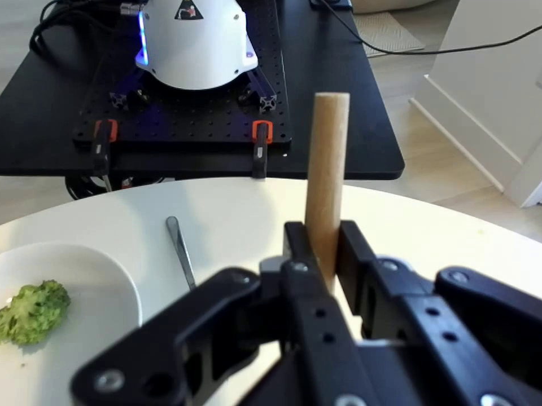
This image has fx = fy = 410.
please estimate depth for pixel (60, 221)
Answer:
45.6 cm.
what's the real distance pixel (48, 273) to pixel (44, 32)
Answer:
58.3 cm.
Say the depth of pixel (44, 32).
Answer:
75.6 cm.
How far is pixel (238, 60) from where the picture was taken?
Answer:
61.9 cm.
